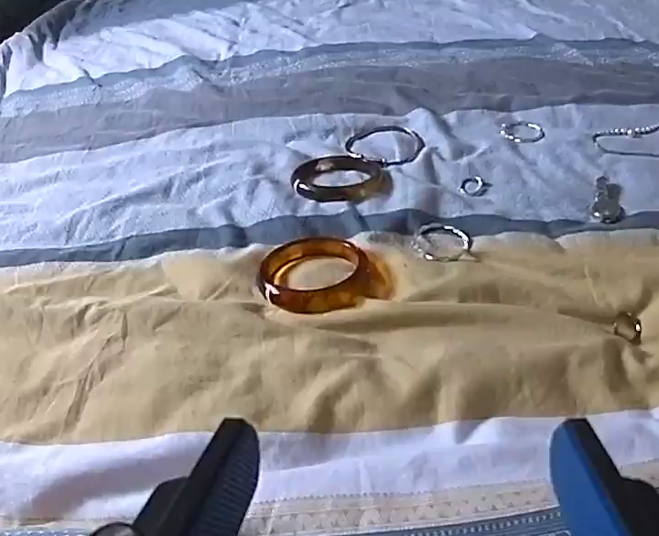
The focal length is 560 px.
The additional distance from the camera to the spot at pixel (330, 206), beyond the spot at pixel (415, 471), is 0.184 m.
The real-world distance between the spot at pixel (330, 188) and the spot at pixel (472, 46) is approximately 0.403 m.
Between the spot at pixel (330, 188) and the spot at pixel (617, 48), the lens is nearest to the spot at pixel (330, 188).
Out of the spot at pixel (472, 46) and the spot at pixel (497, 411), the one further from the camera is the spot at pixel (472, 46).
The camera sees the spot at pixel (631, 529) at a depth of 0.071 m.
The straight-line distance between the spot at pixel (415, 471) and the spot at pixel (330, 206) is 0.237 m.
